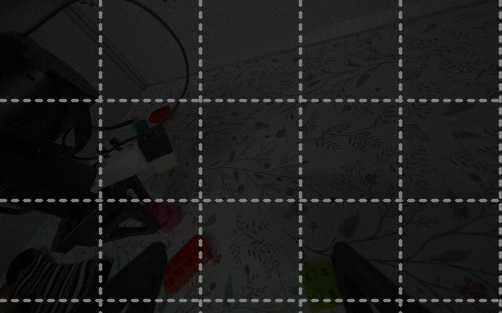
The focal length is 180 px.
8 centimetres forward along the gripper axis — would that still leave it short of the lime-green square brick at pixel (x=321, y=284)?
nope
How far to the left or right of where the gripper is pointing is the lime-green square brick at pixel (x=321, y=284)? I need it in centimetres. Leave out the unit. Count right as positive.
6.6
